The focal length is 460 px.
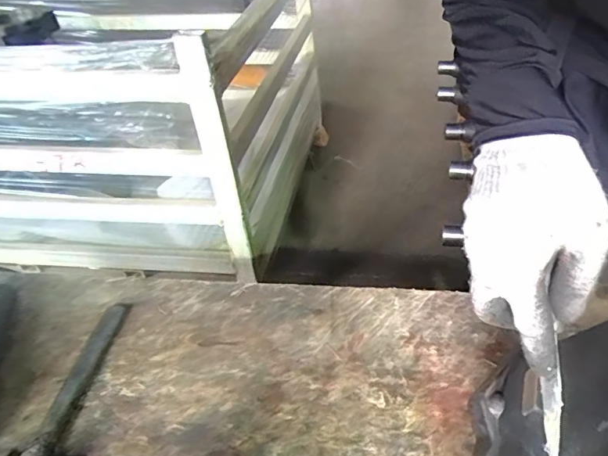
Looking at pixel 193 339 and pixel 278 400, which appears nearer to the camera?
pixel 278 400

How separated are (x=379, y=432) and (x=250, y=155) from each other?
687 mm

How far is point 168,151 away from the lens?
934 millimetres

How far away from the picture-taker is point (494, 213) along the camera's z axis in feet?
0.93

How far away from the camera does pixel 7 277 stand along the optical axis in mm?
731

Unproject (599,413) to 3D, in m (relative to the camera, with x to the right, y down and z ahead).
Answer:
(0.195, 0.122, 0.293)

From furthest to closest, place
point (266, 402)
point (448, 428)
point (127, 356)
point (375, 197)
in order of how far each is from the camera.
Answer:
point (375, 197), point (127, 356), point (266, 402), point (448, 428)

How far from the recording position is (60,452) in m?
0.53

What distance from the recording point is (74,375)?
58.3 centimetres

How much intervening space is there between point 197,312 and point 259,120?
1.823 feet

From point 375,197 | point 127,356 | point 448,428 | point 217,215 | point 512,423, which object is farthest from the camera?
point 375,197

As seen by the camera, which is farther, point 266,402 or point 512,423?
point 266,402

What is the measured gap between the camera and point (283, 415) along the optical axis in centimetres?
52.4

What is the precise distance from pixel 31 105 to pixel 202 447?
31.64 inches

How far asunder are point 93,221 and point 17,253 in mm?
304

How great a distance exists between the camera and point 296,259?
4.288ft

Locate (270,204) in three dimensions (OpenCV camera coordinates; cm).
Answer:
(-8.3, -6.5, 121.9)

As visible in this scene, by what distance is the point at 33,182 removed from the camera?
1.14m

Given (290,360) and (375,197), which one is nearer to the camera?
(290,360)

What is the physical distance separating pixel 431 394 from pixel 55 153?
0.92m

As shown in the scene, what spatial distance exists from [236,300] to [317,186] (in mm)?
984

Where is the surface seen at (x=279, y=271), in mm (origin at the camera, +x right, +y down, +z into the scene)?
(-58, 112, 1236)

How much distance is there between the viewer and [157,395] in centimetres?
56.6
